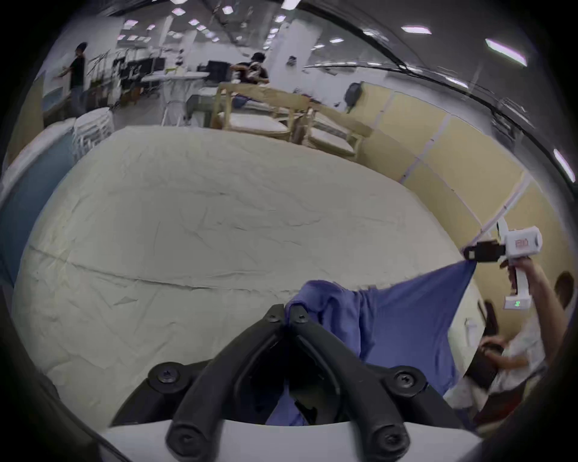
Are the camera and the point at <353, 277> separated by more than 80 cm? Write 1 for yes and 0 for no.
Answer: 0
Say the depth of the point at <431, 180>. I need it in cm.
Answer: It's 123 cm away.
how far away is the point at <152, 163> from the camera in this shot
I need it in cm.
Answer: About 38 cm from the camera.
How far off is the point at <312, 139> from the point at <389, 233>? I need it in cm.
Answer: approx 103 cm
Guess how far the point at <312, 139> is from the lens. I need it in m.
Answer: Roughly 1.24 m from the viewpoint.
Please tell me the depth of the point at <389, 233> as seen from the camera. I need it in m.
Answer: 0.56 m from the camera.
